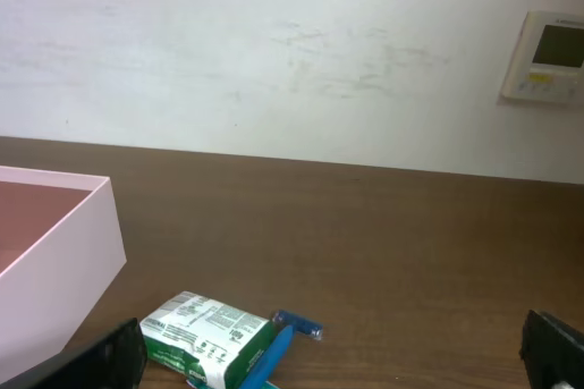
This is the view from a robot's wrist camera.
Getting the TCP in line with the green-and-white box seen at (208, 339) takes 76 millimeters to the left and 116 millimeters down.
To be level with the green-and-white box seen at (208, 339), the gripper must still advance 115 millimeters.
